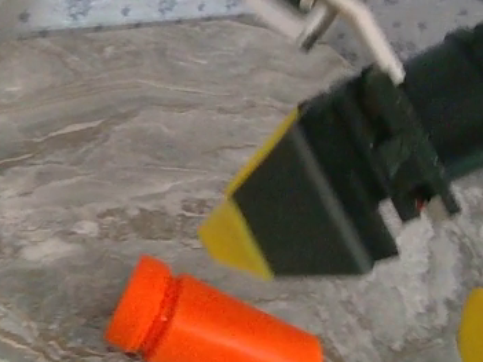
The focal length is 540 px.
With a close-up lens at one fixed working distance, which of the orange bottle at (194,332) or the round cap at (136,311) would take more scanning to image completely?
the orange bottle

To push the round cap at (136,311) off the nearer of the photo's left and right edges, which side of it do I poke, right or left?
right

